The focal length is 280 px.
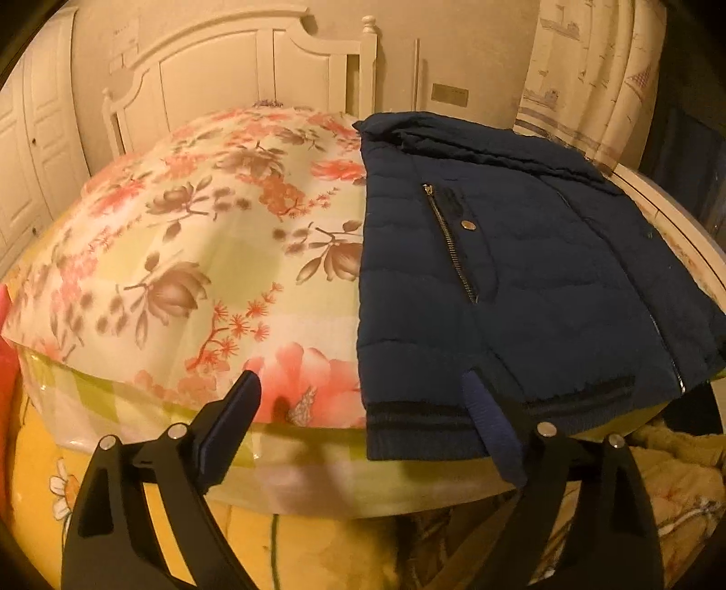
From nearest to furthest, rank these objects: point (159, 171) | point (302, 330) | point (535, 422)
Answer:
point (535, 422) → point (302, 330) → point (159, 171)

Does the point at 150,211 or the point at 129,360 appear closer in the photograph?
the point at 129,360

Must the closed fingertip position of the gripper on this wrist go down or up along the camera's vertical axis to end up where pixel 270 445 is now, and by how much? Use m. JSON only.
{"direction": "down", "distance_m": 0.033}

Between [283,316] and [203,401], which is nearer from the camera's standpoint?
[203,401]

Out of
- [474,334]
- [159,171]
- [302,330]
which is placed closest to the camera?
[474,334]

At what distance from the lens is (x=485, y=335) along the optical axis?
136mm

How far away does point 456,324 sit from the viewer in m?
0.139

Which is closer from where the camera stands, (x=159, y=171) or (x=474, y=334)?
(x=474, y=334)

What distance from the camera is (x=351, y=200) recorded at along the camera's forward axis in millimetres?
264

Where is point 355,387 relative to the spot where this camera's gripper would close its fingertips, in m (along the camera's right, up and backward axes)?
(-0.003, -0.009, -0.006)

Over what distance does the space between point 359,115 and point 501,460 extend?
129.9cm

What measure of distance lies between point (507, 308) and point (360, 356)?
0.095 meters

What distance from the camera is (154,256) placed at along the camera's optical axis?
0.159m

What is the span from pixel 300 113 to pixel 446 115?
0.946 m

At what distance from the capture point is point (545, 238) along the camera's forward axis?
0.207 m

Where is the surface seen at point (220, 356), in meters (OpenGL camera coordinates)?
(-0.078, -0.031, -0.139)

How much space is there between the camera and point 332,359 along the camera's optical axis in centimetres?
14.7

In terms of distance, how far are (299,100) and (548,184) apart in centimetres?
112.3

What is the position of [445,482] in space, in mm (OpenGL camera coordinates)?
(41, -88, -110)

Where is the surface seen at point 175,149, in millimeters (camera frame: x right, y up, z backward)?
(-264, 215, -290)

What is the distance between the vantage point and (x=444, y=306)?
148mm

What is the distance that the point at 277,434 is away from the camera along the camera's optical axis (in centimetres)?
11.7

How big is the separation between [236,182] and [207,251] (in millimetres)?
96

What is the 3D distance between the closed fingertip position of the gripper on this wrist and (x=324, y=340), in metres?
0.034

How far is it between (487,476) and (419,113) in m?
0.426

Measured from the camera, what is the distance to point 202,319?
0.146 meters

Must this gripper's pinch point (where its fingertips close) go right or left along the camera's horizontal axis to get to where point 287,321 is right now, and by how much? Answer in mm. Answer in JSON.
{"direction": "left", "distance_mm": 44}
